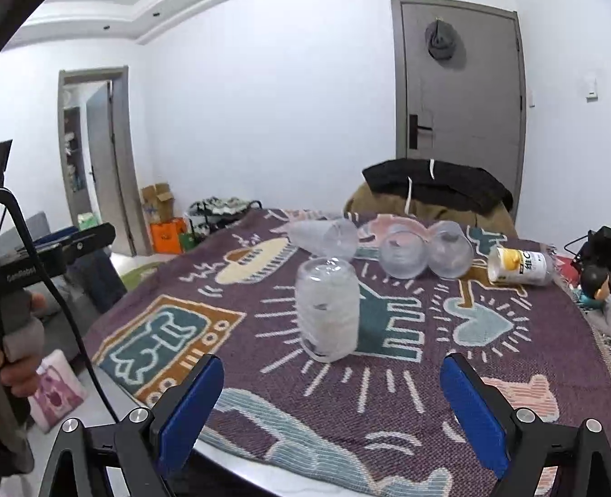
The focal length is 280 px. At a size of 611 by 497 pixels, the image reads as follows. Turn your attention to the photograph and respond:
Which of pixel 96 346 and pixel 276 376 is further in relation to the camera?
pixel 96 346

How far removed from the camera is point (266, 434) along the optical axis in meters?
0.214

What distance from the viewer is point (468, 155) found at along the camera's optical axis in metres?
1.542

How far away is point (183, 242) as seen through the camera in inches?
97.51

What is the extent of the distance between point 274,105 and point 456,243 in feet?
6.166

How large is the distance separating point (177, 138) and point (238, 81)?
2.670ft

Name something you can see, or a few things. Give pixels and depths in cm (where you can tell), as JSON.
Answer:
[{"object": "clear plastic cup", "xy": [327, 308]}, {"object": "yellow-labelled can", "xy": [520, 266], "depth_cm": 37.9}, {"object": "patterned purple cloth", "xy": [432, 439], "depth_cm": 18.8}, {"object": "dark jacket", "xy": [436, 184], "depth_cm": 79.8}]

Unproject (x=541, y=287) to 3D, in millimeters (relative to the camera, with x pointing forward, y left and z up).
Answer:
(385, -441, -60)

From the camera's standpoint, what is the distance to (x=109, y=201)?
2.594 metres

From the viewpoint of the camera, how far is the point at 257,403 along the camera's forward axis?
0.250 metres

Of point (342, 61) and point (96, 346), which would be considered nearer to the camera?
point (96, 346)

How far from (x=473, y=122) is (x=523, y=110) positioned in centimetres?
39.1

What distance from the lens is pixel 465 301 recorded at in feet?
1.247

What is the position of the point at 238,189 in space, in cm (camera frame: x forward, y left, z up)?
(227.5, 56.1, 49.9)

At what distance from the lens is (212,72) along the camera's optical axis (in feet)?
6.319

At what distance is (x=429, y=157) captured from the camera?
5.430ft

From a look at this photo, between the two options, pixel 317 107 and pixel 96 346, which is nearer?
pixel 96 346

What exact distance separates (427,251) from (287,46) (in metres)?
1.976
